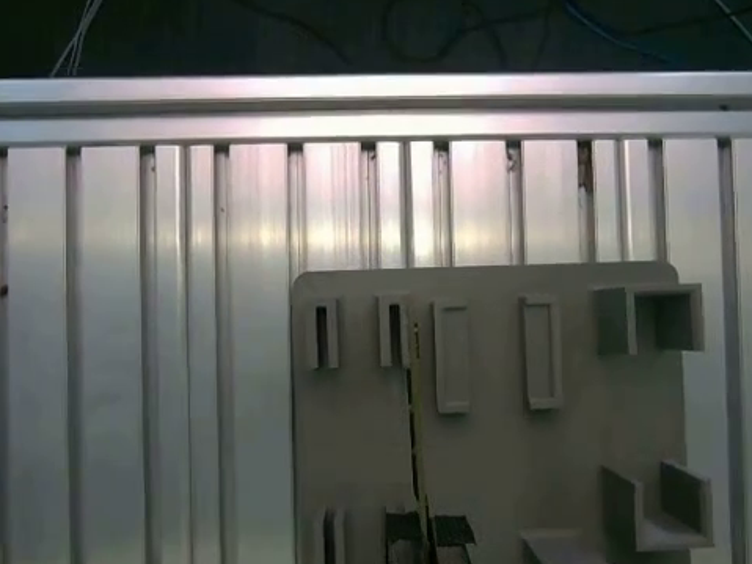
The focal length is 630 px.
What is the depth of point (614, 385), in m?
0.33
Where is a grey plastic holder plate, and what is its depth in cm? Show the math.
Position in the image: (540, 409)
Edge pixels: (296, 444), (682, 435)
Size in pixels = √((682 − 296)² + (444 − 435)²) = 386 px
Physical size ≈ 20.5 cm
Distance from the camera = focal length × physical size / size in pixels = 630 × 20.5 / 386 = 33.5 cm
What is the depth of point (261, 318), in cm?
33.4
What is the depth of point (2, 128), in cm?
33.0
